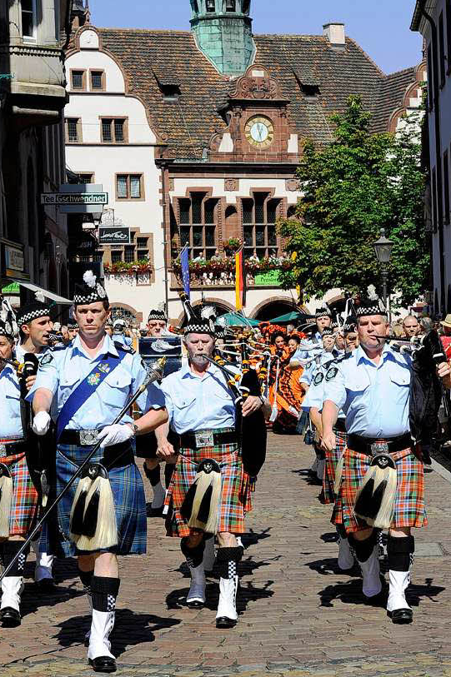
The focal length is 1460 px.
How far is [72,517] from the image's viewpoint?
310 inches

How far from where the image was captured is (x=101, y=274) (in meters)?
55.3

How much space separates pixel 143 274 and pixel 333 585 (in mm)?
51027

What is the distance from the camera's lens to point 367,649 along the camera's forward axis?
7833 mm

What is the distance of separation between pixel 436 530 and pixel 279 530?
136cm

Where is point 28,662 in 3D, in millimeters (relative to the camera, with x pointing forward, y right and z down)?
(7725, -1038, 1711)

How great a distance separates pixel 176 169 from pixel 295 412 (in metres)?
36.7

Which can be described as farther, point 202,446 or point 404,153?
point 404,153

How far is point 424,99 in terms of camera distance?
51.9 metres

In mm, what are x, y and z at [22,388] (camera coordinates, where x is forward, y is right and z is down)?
(9700, -1354, 333)

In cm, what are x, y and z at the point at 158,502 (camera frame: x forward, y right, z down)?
(1427, -65, 160)

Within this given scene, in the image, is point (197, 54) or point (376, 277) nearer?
point (376, 277)

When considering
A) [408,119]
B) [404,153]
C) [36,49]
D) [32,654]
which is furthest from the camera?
[408,119]

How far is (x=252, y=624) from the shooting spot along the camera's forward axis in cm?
875

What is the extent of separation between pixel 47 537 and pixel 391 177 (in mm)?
48495

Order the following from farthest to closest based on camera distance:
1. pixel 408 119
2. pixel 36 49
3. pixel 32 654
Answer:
pixel 408 119, pixel 36 49, pixel 32 654

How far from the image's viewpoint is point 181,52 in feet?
224

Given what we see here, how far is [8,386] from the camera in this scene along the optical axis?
9809 mm

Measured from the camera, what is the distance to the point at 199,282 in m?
61.6

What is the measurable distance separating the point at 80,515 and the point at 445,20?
31.7 meters

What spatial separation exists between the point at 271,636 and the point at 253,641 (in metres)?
0.17

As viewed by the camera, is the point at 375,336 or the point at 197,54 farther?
the point at 197,54

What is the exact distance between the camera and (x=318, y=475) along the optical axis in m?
17.1
